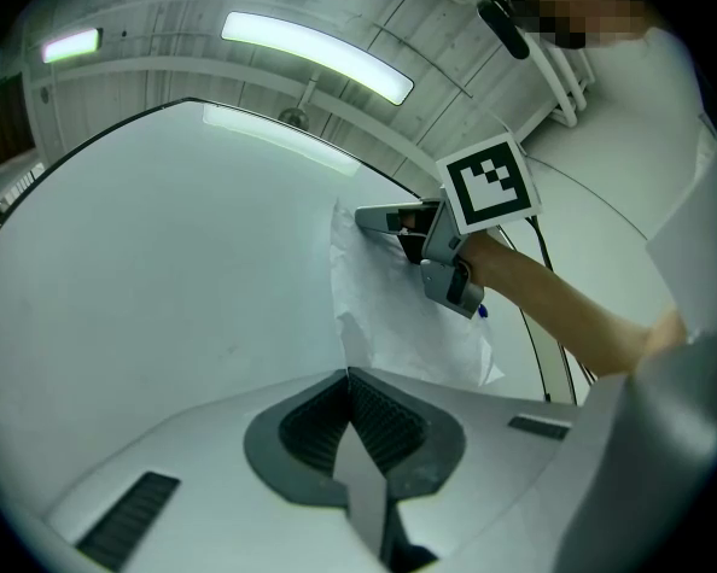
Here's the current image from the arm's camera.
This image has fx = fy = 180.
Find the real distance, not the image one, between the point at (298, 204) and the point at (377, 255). approx. 4.5 in
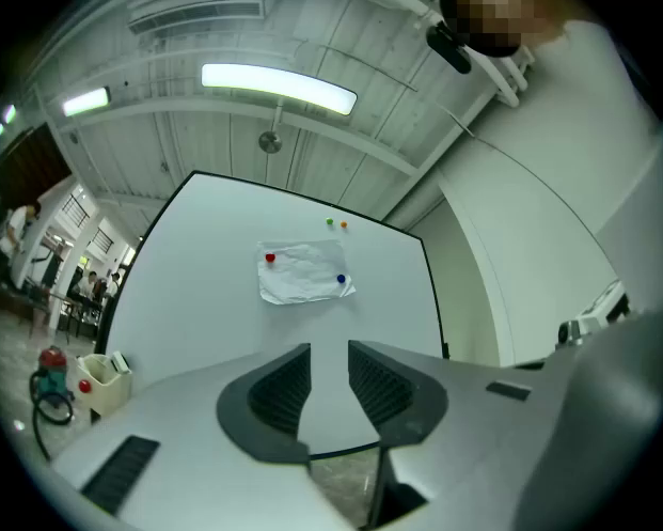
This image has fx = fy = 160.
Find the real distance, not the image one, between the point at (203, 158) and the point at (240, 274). approx. 73.4 in
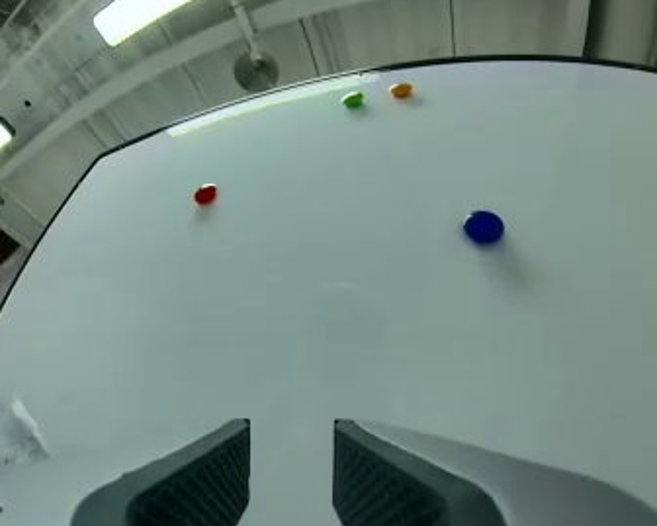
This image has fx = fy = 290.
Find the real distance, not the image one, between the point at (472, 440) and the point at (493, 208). approx. 6.8 in
